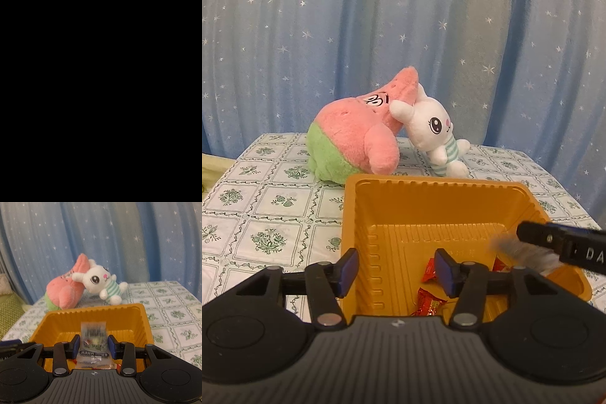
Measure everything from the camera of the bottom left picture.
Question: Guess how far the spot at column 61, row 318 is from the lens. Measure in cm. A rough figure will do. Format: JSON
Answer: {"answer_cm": 32}

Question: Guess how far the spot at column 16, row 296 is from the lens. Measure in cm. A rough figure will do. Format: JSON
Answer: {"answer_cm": 106}

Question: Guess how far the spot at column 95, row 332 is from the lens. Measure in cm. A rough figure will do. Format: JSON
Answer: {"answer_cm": 14}

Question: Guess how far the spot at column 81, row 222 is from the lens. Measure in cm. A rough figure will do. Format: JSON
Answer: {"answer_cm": 56}

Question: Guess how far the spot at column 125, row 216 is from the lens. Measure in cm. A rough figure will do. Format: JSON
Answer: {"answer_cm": 43}

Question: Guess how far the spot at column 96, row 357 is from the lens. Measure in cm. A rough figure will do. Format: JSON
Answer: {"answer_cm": 12}

